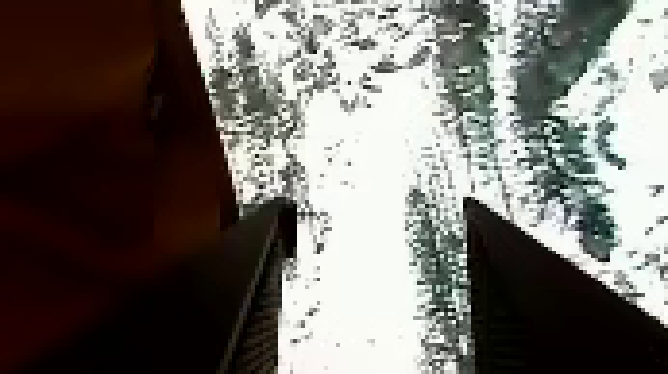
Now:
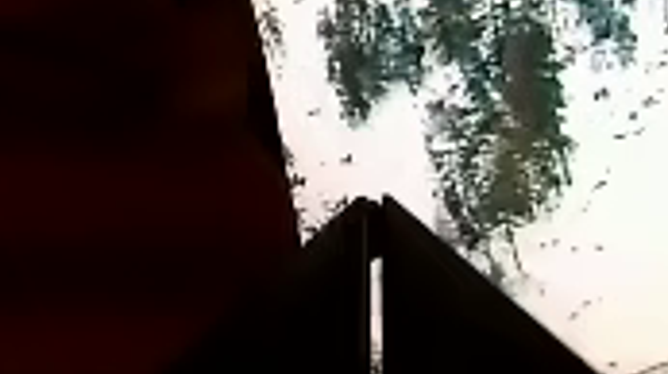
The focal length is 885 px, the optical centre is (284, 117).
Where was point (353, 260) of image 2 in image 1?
on the gripper
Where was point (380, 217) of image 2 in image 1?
on the gripper
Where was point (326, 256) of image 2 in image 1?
on the gripper
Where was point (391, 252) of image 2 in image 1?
on the gripper
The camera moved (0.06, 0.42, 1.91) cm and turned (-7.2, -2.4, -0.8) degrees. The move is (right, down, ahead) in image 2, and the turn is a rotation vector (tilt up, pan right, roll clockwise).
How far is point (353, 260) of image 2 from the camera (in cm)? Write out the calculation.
In image 1: it moves with the camera, so can't triangulate
Depth by eye ≈ 13.3 cm
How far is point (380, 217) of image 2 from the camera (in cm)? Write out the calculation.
In image 1: it moves with the camera, so can't triangulate
Depth by eye ≈ 15.6 cm
